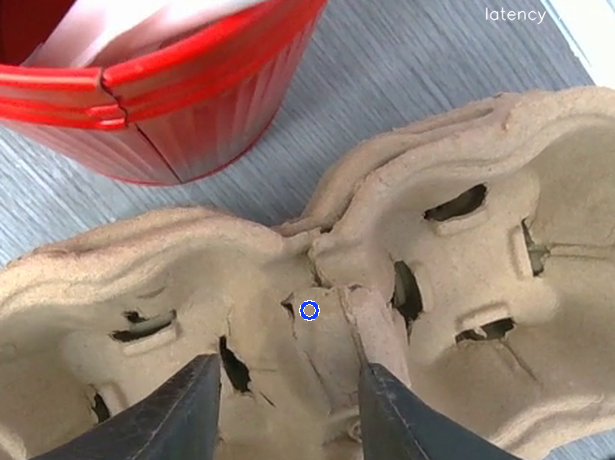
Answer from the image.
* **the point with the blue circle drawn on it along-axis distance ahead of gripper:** 0.9 centimetres
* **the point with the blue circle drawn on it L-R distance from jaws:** right 0.6 centimetres
